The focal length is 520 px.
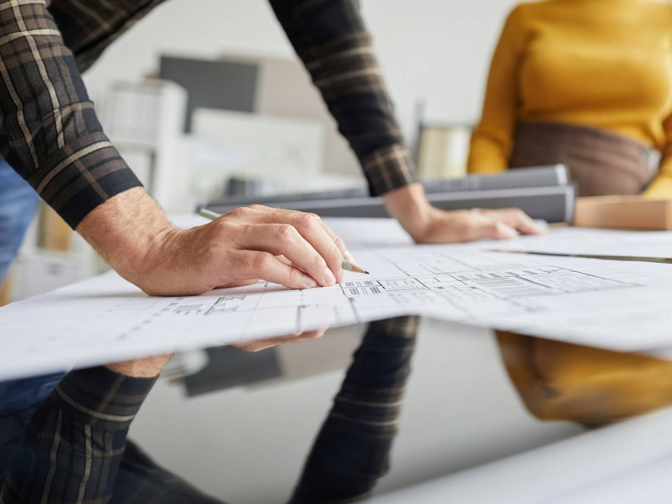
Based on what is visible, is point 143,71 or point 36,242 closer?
point 36,242

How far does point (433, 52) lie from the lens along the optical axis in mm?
3812

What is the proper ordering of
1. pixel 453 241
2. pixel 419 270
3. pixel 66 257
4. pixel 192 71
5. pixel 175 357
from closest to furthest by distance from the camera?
pixel 175 357, pixel 419 270, pixel 453 241, pixel 66 257, pixel 192 71

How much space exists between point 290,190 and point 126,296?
312 centimetres

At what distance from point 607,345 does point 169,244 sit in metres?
0.31

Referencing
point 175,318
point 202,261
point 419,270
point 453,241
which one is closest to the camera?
point 175,318

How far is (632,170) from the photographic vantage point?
1233mm

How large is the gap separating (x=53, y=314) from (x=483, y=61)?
13.0 ft

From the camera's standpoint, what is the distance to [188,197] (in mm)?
3420

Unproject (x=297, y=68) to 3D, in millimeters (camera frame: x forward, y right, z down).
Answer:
(3537, -263, -1244)

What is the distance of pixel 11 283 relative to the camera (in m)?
3.07

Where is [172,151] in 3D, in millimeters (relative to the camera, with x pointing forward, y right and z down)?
(3283, -1023, -633)

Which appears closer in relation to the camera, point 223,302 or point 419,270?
point 223,302

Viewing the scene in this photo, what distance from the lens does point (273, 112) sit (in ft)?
11.7

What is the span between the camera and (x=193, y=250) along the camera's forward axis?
389 millimetres

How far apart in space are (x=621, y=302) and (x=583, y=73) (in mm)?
1245

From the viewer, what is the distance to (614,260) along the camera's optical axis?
0.44m

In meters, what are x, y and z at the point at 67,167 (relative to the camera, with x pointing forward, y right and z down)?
(0.42, -0.22, -0.07)

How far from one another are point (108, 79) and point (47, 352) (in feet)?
13.8

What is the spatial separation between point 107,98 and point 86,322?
310cm

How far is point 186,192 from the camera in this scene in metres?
3.47

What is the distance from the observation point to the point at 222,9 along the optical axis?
389 centimetres

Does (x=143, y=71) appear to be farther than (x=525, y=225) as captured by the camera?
Yes
